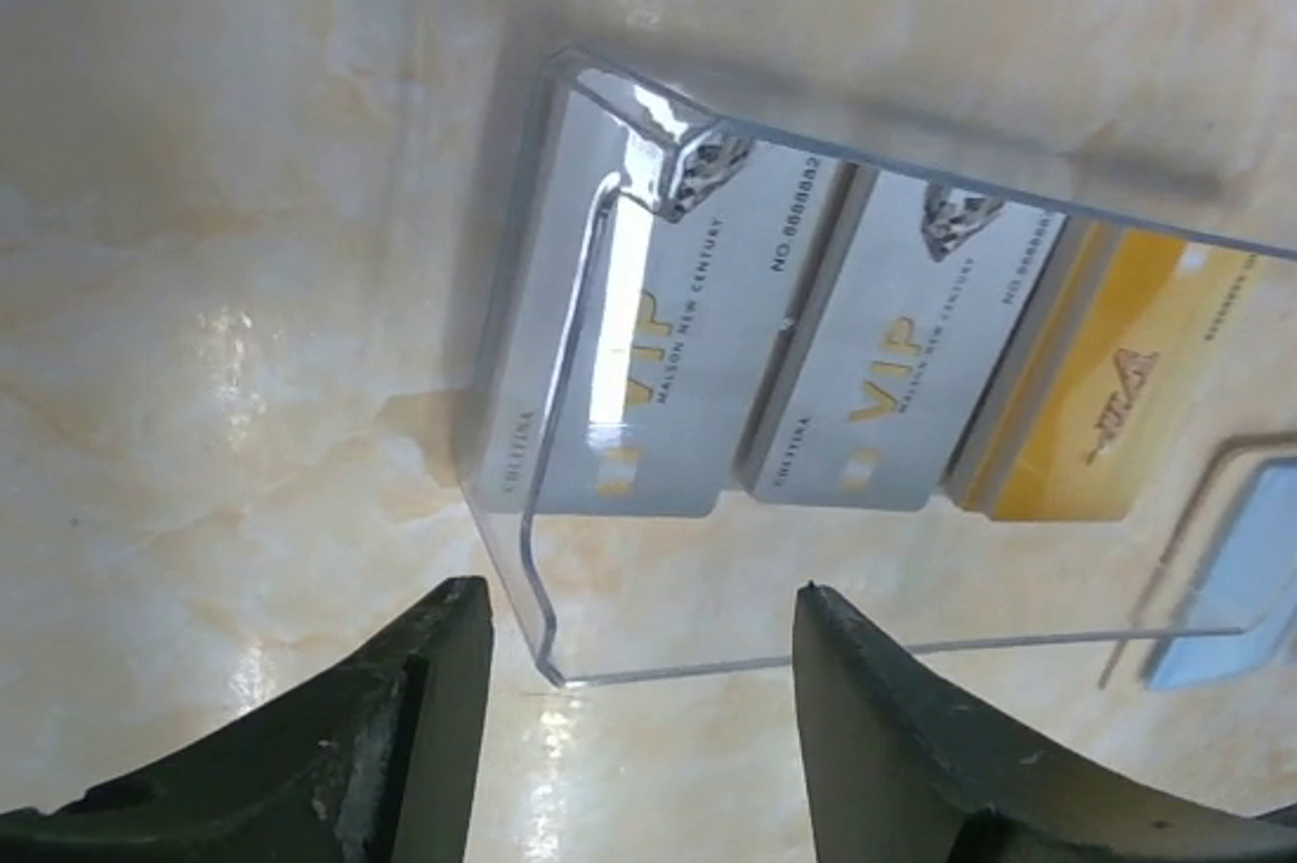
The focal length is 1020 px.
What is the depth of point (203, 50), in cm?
15.9
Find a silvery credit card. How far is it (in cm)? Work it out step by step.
Position in the image: (932, 262)
Edge pixels: (840, 505), (961, 193)
Size in the image = sqrt((961 - 840)^2 + (505 - 193)^2) = 335 px
True size: about 7.9 cm
Distance from the camera = focal length * true size / size in the image = 1020 * 7.9 / 335 = 24.1 cm
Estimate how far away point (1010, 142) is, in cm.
22.7
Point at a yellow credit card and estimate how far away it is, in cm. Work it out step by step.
Position in the image: (1107, 411)
Edge pixels: (1045, 519), (1191, 244)
Size in the image = sqrt((1191 - 1045)^2 + (519 - 244)^2) = 311 px
True size: about 7.7 cm
Distance from the camera = focal length * true size / size in the image = 1020 * 7.7 / 311 = 25.3 cm
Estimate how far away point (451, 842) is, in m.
0.118
